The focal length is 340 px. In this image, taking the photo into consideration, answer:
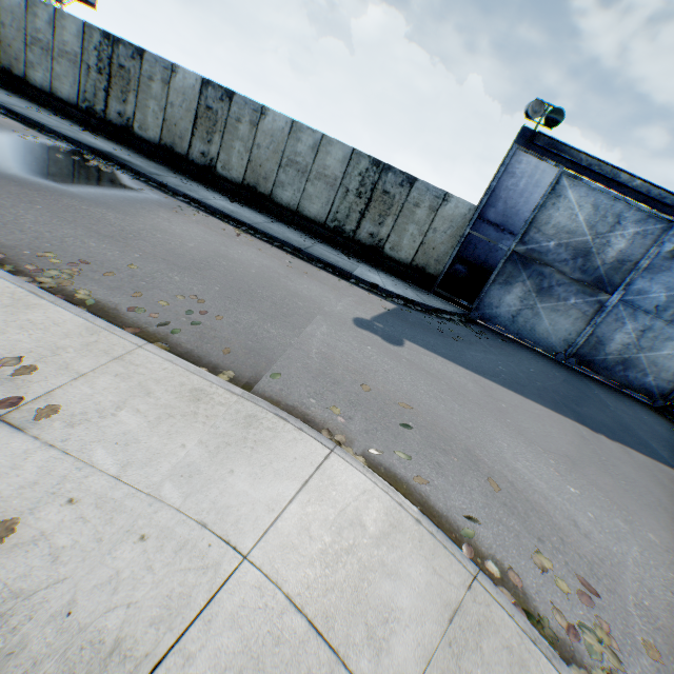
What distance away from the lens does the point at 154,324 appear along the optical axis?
4.35m

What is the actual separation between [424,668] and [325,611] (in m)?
0.69

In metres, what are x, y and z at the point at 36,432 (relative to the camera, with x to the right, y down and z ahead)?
(-2.10, 0.67, 2.36)

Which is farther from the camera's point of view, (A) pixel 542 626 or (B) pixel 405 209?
(B) pixel 405 209

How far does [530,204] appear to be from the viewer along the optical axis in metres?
11.5

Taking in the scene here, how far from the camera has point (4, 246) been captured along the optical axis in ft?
14.7

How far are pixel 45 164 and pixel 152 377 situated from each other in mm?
8469

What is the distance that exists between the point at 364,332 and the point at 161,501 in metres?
5.36

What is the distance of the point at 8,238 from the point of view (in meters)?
4.70

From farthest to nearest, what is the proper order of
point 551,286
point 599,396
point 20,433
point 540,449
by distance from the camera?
point 551,286 → point 599,396 → point 540,449 → point 20,433

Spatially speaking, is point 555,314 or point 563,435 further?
point 555,314

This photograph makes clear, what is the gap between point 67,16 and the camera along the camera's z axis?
12.5 metres

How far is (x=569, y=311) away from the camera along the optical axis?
12.5 m

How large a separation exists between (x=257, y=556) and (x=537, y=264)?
43.5 ft

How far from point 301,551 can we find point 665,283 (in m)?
15.1

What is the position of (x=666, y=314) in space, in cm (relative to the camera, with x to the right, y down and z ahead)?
(1162, -80, 1190)

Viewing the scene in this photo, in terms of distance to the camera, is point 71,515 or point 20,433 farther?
point 20,433

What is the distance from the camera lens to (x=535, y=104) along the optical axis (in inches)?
424

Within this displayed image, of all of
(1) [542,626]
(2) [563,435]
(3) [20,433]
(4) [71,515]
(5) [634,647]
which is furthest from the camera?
(2) [563,435]

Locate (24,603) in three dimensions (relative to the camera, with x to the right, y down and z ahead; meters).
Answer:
(-1.51, 1.29, 1.63)

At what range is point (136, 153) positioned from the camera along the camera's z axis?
13.2m

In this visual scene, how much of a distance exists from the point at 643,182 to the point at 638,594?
1261cm

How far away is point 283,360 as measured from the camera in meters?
4.89
